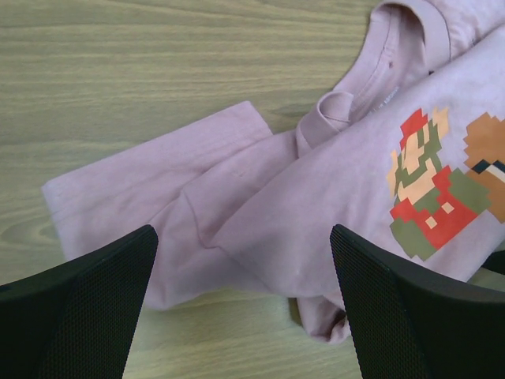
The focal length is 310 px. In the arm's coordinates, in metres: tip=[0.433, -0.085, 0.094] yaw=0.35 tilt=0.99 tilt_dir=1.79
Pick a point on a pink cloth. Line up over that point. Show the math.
Pink cloth: at (207, 208)
Spot straight below the gripper: (233, 226)
Offset right in the picture ≈ -0.013 m
Offset up in the picture ≈ 0.012 m
Picture right, in the arm's axes = (cos(yaw), sin(yaw)) = (cos(0.35), sin(0.35)) = (0.939, 0.343)
Picture up, in the arm's axes = (-sin(yaw), cos(yaw)) = (-0.343, 0.939)
Move = offset right * picture right + offset up * picture up = -0.013 * (0.939, 0.343) + 0.012 * (-0.343, 0.939) = (-0.016, 0.007) m
Target = tip + move = (0.433, -0.085) + (-0.016, 0.007) = (0.417, -0.078) m
Length of the move = sqrt((-0.016)^2 + 0.007^2) = 0.017 m
Lined up already (within 0.02 m)? 0.017 < 0.02, so yes
